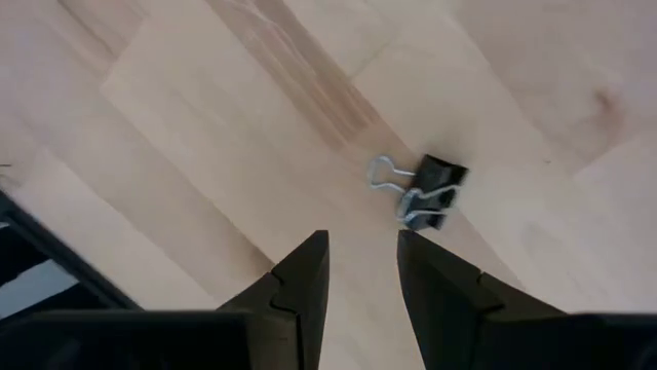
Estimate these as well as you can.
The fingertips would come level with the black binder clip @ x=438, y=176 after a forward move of 4.5 cm.
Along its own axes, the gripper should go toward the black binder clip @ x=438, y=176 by 3.8 cm to the right and 0.8 cm up.
